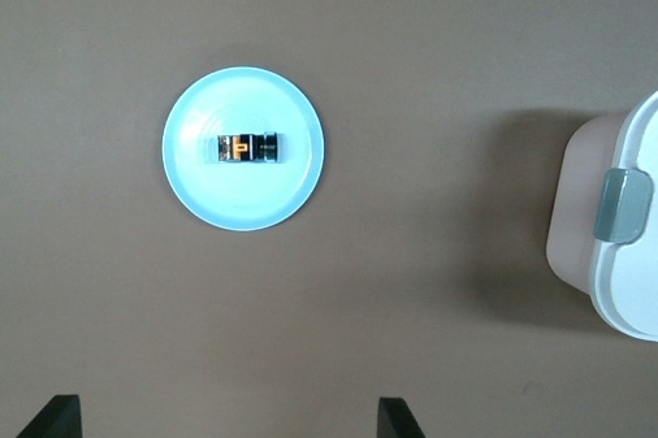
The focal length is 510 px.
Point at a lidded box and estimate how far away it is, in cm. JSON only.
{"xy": [635, 230], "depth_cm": 44.0}
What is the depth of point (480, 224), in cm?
60.0
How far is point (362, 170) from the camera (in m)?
0.59
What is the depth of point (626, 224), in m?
0.44
